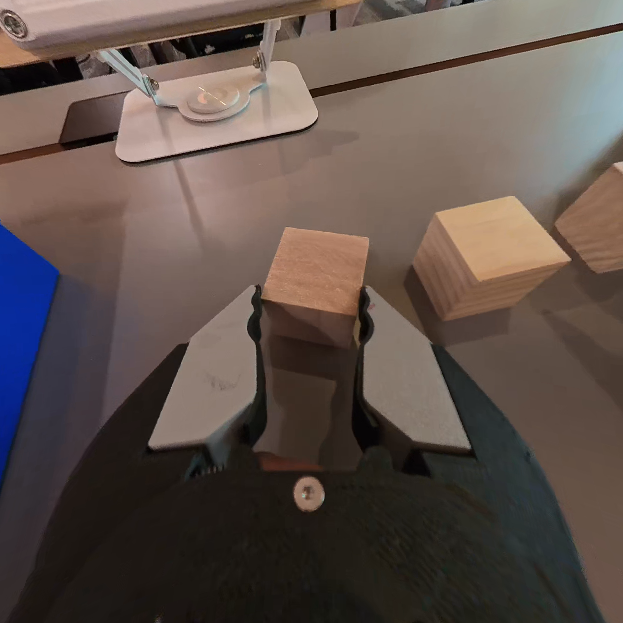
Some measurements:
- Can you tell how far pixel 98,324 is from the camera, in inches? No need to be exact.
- About 8 inches
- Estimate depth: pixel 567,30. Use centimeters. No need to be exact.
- About 35 centimeters
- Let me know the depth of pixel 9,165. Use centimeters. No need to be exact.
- About 29 centimeters
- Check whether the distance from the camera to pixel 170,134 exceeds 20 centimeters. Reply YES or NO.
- YES
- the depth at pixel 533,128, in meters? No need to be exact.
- About 0.26 meters
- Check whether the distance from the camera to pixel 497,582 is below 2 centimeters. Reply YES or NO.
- NO
